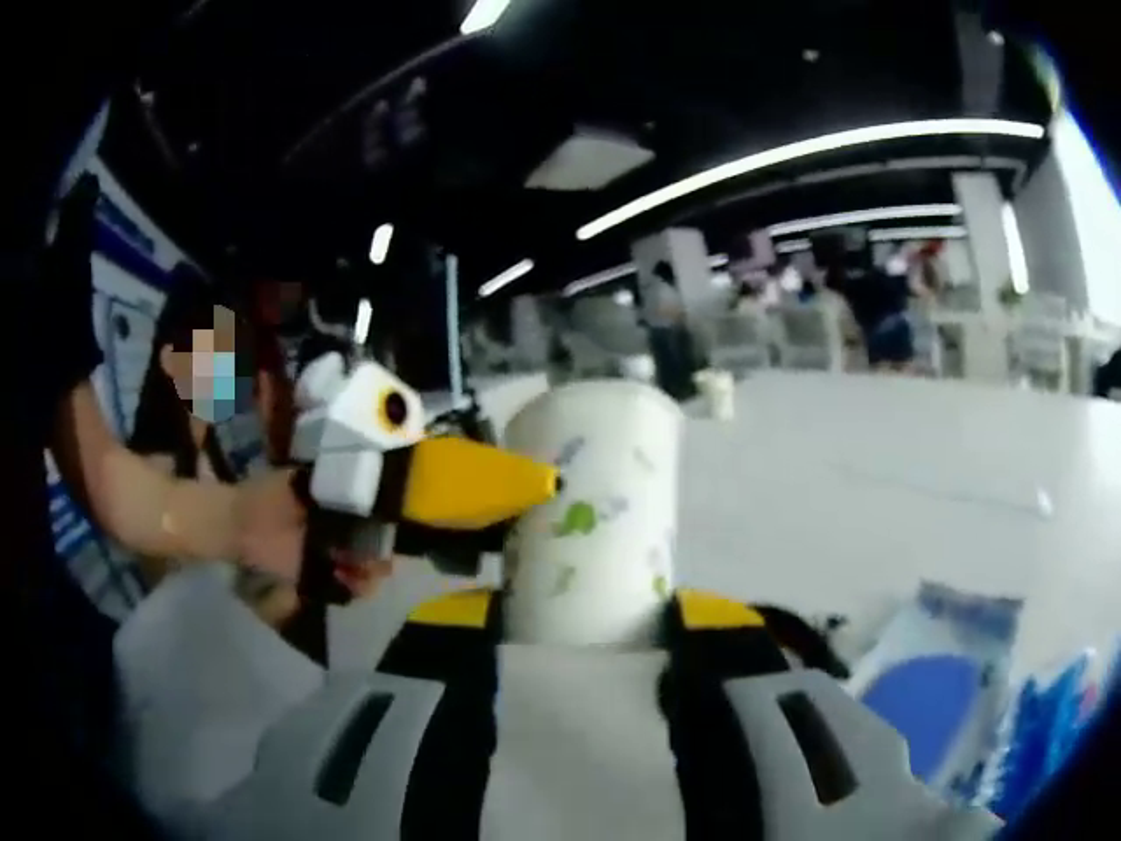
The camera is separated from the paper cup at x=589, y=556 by 3.7 inches.
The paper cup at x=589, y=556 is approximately 1.7 inches in width.
